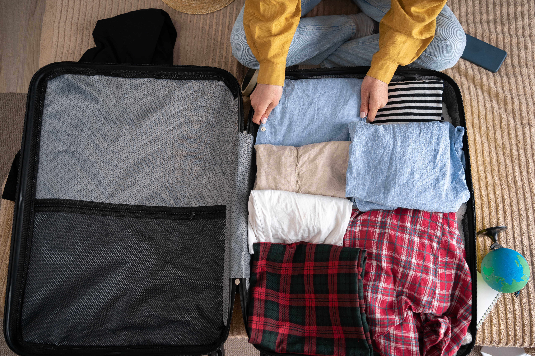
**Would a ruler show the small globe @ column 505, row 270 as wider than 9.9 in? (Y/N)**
N

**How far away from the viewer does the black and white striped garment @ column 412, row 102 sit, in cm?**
88.7 cm

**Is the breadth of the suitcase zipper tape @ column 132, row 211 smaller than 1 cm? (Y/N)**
N

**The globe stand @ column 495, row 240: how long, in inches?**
7.5 in

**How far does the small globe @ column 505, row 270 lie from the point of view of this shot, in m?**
0.865 m

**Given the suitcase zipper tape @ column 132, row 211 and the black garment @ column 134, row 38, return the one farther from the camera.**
the black garment

